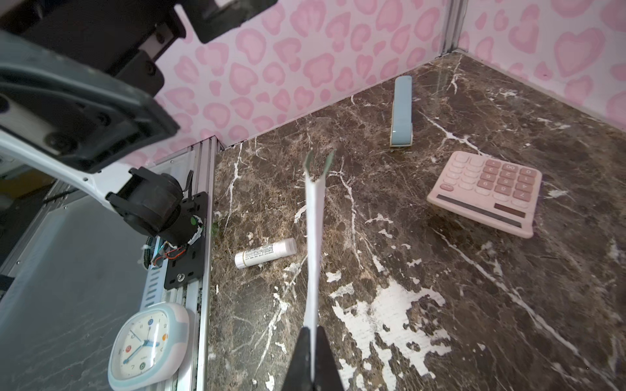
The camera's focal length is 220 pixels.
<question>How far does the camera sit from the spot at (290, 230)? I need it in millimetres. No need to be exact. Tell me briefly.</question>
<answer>Close to 395 mm.</answer>
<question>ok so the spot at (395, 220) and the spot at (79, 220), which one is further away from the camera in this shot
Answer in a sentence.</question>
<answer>The farther one is the spot at (79, 220).</answer>
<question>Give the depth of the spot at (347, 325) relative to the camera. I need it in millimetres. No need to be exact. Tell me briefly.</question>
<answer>Approximately 288 mm.</answer>
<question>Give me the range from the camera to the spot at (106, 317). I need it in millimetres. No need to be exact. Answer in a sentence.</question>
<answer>The depth is 387 mm.</answer>
